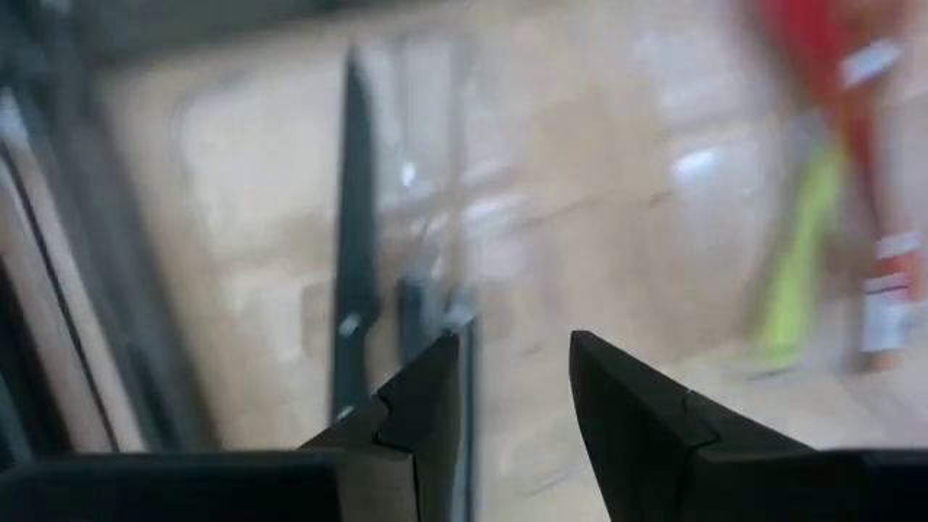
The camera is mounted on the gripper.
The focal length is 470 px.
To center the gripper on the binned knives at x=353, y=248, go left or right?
left
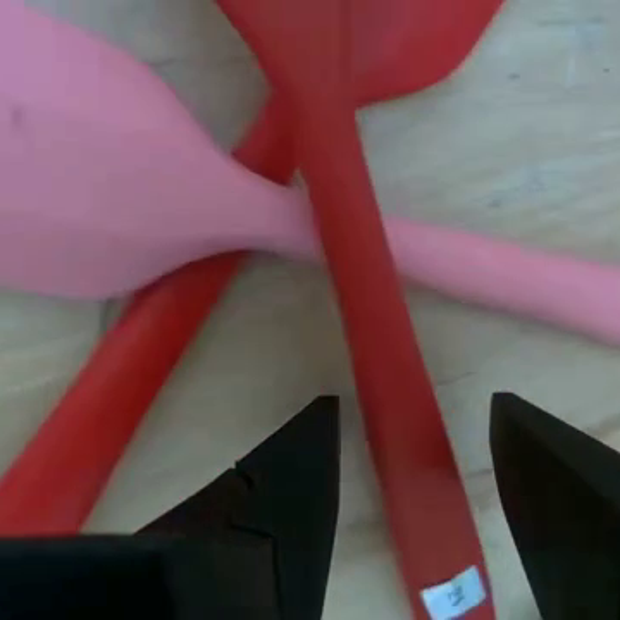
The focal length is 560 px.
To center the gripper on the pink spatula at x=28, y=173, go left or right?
left
